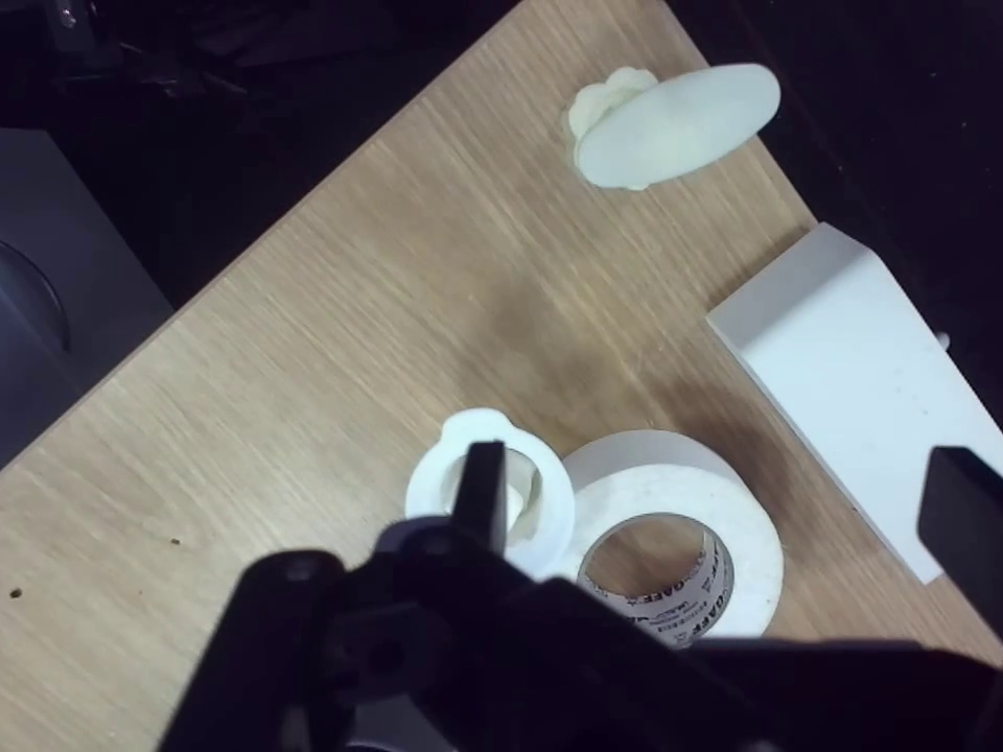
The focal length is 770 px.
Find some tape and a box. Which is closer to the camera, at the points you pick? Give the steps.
Tape: pixel (756, 563), depth ≈ 39.5 cm
Box: pixel (847, 376), depth ≈ 35.8 cm
Compare the depths: 35.8 < 39.5
Answer: box
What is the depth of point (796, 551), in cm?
45.5
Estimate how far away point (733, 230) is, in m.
0.394
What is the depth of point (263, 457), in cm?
40.7
